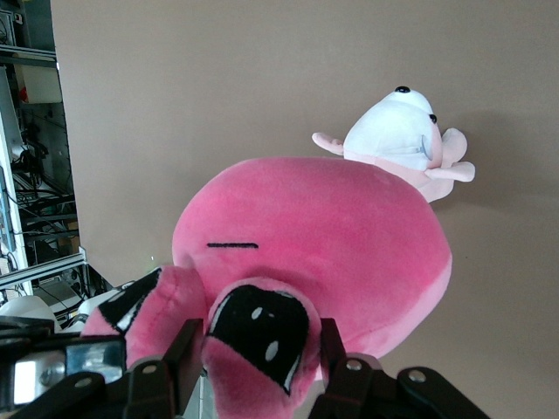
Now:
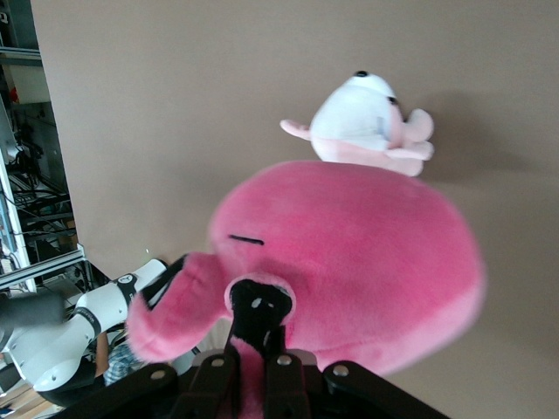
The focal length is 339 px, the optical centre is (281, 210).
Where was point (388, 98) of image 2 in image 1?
[429, 115]
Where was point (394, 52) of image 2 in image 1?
[428, 69]
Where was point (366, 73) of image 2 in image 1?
[407, 89]
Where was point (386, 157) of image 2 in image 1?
[425, 177]
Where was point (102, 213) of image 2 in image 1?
[107, 217]
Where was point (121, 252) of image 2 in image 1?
[125, 258]
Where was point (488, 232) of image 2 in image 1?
[521, 259]
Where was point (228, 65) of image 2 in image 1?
[251, 74]
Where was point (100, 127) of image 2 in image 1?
[112, 130]
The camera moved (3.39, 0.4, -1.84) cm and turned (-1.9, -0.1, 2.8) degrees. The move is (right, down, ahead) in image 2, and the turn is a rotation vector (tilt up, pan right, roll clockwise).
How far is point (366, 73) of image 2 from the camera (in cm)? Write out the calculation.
In image 1: (407, 89)
Lens distortion: small
With the camera's turn undone = (407, 89) rotated by (1.9, 0.1, -2.8) degrees = (403, 70)
Shift in x = 403 - 366 = 37 px
Pixels from centre = 403 - 281 = 122 px
Depth = (focal length × move right - pixels from centre × move ahead) / shift = (339 × 3.39 - 122 × (-1.84)) / 37 = (1149.21 - (-224.48)) / 37 = 1373.69 / 37 = 37.1 cm
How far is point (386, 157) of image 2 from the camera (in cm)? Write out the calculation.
In image 1: (425, 177)
Lens distortion: small
With the camera's turn undone = (425, 177) rotated by (1.9, 0.1, -2.8) degrees = (424, 159)
Shift in x = 424 - 386 = 38 px
Pixels from centre = 424 - 281 = 143 px
Depth = (focal length × move right - pixels from centre × move ahead) / shift = (339 × 3.39 - 143 × (-1.84)) / 38 = (1149.21 - (-263.12)) / 38 = 1412.33 / 38 = 37.2 cm
